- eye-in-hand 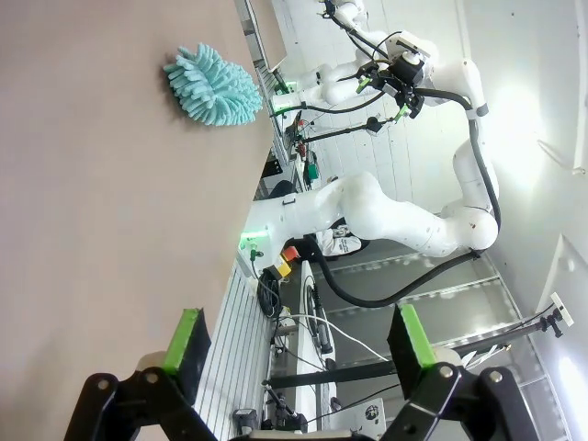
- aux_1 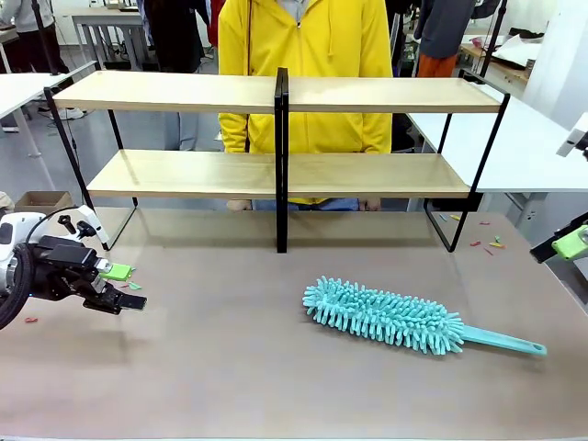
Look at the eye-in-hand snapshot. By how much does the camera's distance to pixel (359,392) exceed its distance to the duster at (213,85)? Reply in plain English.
By about 8.5 ft.
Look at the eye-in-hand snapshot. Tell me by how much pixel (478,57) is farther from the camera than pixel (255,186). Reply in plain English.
Something like 7.6 ft.
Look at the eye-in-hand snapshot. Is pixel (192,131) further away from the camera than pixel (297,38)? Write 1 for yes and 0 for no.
0
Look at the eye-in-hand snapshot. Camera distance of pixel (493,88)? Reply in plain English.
Estimated at 9.6 ft.
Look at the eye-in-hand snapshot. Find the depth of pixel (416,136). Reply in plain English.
The depth is 12.3 ft.
